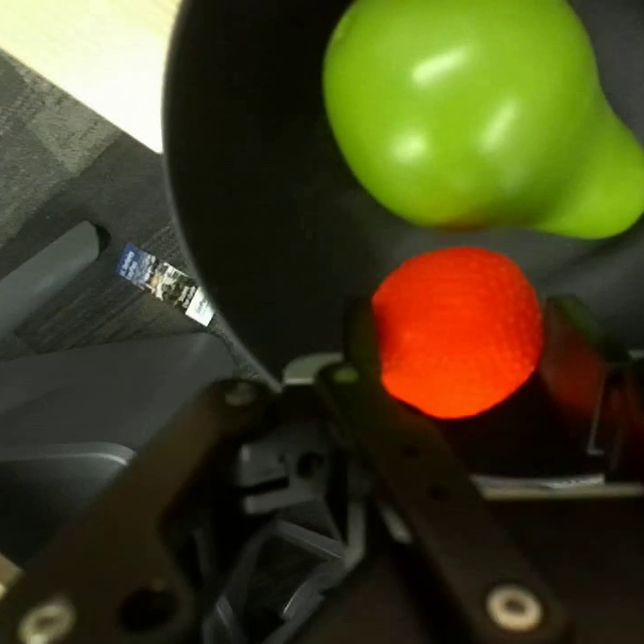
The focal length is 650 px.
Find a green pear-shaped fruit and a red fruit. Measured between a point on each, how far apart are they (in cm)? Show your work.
Green pear-shaped fruit: at (478, 111), depth ≈ 14.3 cm
Red fruit: at (459, 333), depth ≈ 15.9 cm
Difference in the image plane ≈ 4.9 cm
Depth difference = 15.9 - 14.3 = 1.6 cm
Total distance = √(difference in the image plane² + depth difference²) = √(4.9² + 1.6²) = 5.2 cm
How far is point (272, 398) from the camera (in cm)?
12.4
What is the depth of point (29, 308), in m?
1.037
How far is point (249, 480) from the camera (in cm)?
11.6
